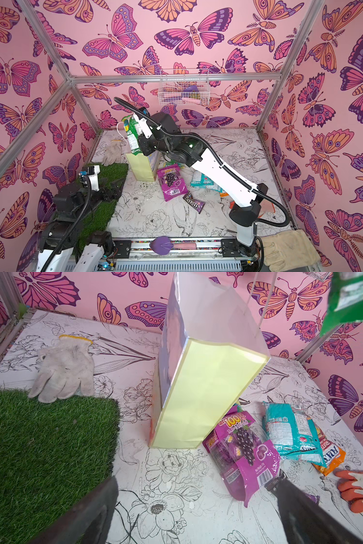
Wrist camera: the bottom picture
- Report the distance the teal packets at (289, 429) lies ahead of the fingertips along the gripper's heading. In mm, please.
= 298
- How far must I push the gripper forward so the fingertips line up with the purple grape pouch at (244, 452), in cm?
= 20.2
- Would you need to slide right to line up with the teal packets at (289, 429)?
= Yep.
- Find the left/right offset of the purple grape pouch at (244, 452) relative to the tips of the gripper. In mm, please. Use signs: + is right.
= +109
